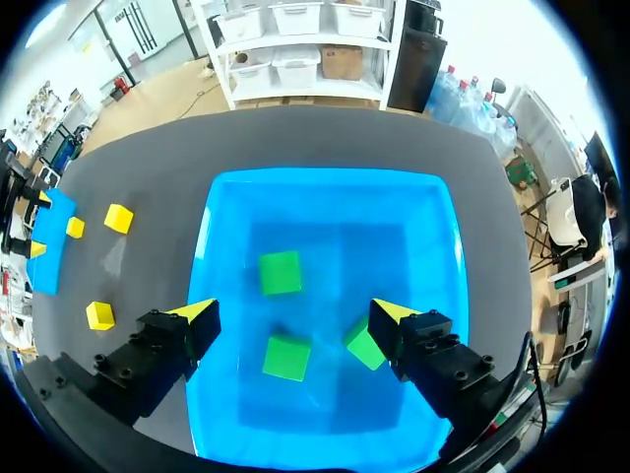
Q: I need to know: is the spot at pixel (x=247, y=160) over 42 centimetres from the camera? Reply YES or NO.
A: NO
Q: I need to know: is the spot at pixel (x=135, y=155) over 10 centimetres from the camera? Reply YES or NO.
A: YES
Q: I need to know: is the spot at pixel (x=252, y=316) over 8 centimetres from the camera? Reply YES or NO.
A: YES
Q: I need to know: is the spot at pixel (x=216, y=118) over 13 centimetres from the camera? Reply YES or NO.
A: YES
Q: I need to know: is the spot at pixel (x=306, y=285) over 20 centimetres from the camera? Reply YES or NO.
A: NO
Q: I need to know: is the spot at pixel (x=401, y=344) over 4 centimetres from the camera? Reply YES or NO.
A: YES
